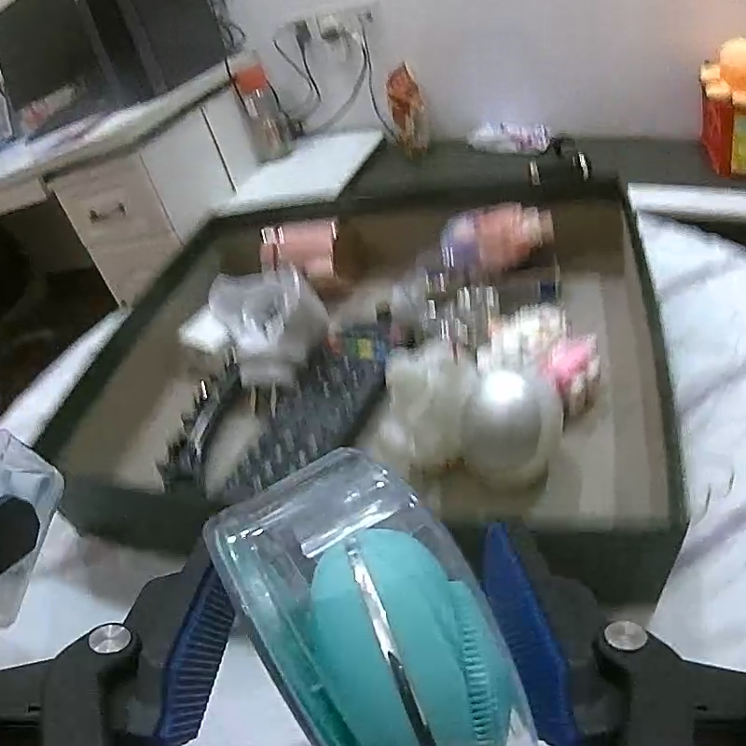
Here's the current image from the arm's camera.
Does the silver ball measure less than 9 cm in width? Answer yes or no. yes
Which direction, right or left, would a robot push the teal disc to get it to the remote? left
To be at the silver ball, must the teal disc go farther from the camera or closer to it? farther
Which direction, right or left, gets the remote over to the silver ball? right
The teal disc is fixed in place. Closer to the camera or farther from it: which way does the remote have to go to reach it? closer
